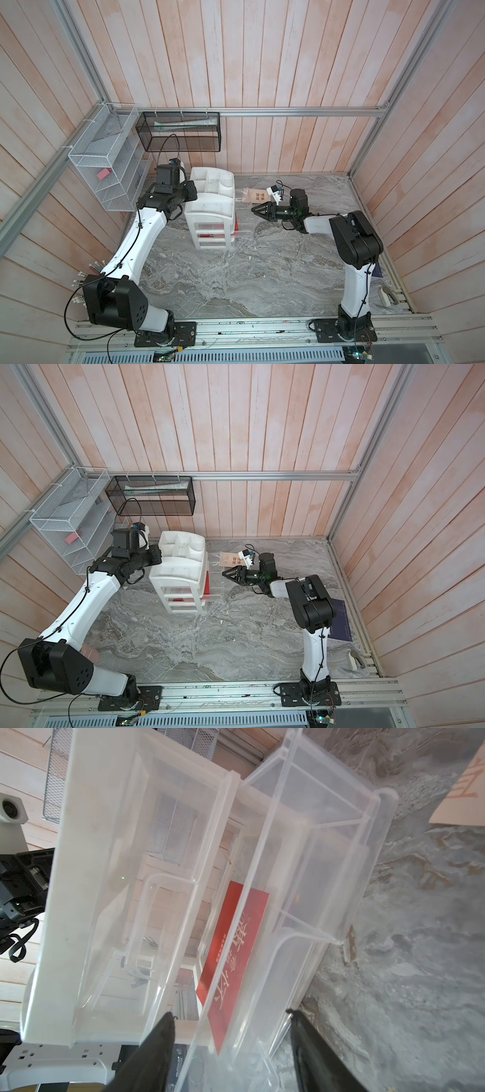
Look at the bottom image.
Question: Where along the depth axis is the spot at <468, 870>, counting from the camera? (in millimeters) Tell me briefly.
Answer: The spot at <468, 870> lies at roughly 127 millimeters from the camera.

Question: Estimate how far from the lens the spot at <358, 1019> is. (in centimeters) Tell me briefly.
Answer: The depth of the spot at <358, 1019> is 16 centimeters.

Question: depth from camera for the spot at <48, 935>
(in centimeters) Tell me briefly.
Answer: The spot at <48, 935> is at a depth of 13 centimeters.

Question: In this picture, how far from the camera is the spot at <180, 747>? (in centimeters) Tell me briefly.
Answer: Seen from the camera, the spot at <180, 747> lies at a depth of 14 centimeters.

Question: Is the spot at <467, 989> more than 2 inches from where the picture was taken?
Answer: Yes.

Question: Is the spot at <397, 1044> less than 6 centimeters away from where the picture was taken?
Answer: No.

